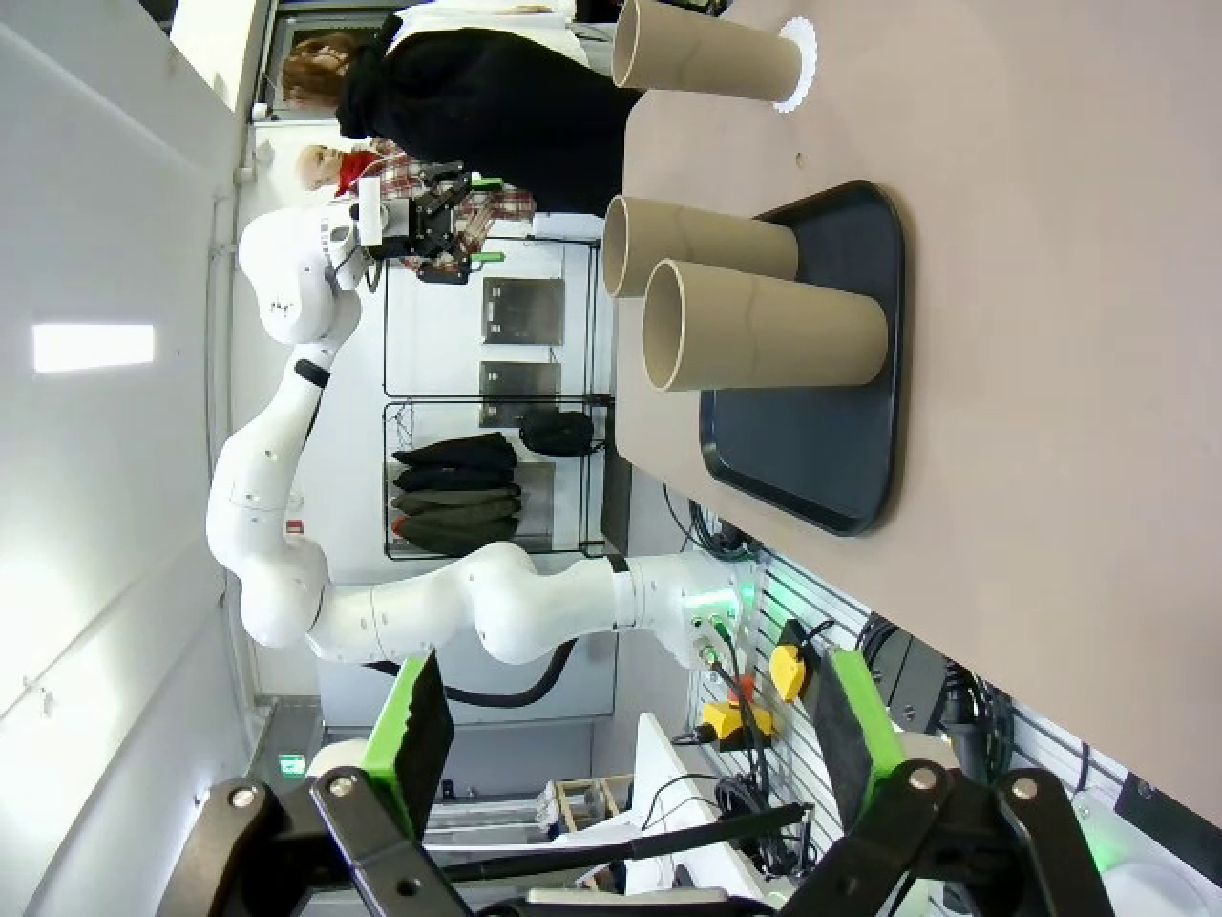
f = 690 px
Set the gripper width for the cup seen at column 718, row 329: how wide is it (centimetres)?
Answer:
7.2
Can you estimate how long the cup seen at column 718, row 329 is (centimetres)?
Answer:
17.2
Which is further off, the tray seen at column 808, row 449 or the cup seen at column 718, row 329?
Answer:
tray
